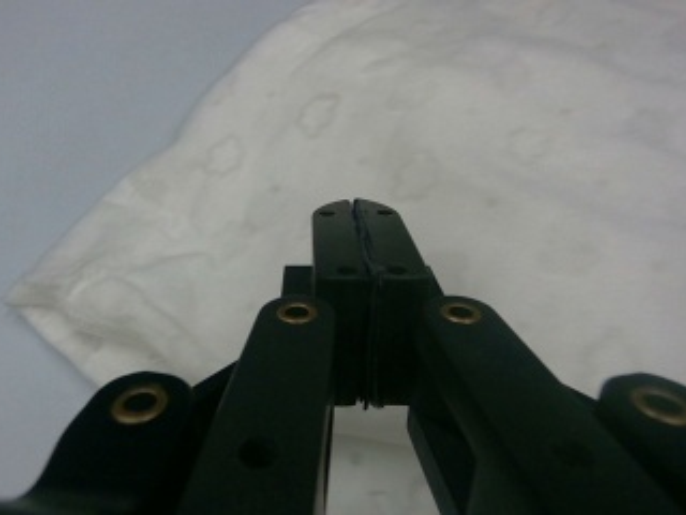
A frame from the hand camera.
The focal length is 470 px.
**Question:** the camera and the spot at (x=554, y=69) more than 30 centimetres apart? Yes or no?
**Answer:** No.

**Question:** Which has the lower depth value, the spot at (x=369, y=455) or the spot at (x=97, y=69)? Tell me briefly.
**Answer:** The spot at (x=369, y=455) is closest.

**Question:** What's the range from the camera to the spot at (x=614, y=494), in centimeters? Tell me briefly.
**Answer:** Maybe 4.8 centimetres.

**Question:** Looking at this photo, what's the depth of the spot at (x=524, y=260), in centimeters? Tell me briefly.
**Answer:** Somewhere near 14.2 centimetres.

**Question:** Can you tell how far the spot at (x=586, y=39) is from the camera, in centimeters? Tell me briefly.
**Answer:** The camera is 19.7 centimetres from the spot at (x=586, y=39).

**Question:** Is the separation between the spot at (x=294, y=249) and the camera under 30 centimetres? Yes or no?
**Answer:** Yes.

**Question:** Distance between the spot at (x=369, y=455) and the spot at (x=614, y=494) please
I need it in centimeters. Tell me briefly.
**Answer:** About 7.5 centimetres, straight-line.

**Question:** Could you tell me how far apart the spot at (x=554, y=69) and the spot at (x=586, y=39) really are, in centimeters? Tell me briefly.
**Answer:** Best guess: 2.5 centimetres.

